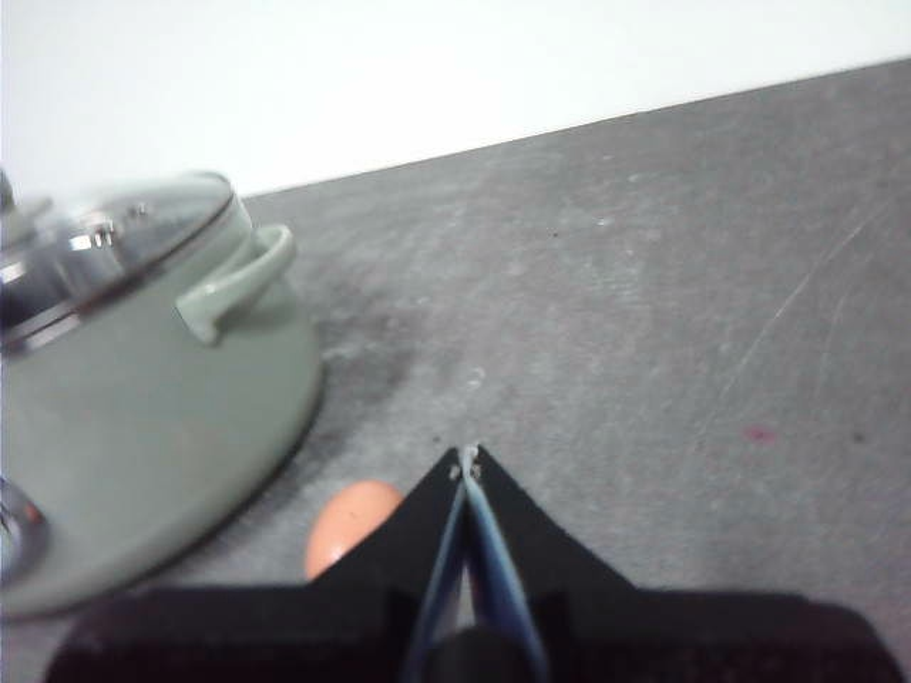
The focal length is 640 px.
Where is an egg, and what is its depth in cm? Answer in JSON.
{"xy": [352, 522], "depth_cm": 26.2}
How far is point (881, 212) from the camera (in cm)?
40.5
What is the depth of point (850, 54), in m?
0.65
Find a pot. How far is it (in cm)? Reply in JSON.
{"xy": [143, 384], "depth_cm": 27.8}
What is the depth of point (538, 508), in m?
0.10
